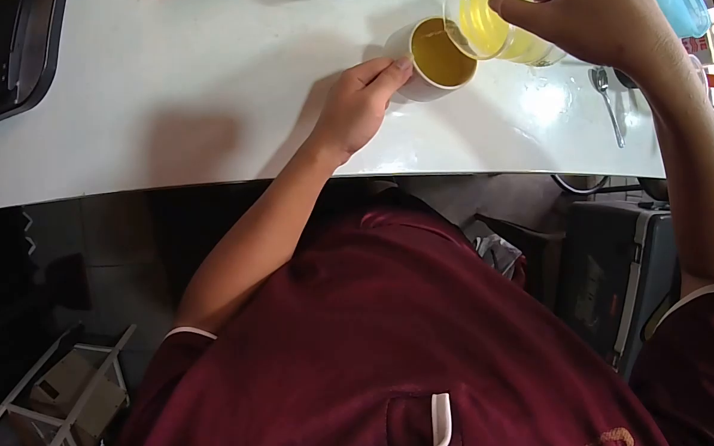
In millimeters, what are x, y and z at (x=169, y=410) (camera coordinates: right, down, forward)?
(-122, 121, 194)

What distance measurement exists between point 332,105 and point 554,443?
320 mm

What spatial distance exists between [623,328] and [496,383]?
84.6 centimetres

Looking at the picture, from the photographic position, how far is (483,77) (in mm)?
446

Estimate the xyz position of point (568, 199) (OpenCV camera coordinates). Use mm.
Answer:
(983, -116, 1508)

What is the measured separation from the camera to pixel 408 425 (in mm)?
159

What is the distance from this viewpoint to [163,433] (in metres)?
0.177

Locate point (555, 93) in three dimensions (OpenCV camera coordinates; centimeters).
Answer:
(29.5, -19.5, 46.9)

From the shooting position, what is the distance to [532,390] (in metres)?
0.178

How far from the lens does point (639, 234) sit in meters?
0.704

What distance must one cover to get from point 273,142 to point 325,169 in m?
0.125

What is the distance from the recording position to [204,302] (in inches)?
12.69

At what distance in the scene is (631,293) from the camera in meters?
0.729

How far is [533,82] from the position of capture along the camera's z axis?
0.458 meters

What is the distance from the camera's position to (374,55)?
429 millimetres
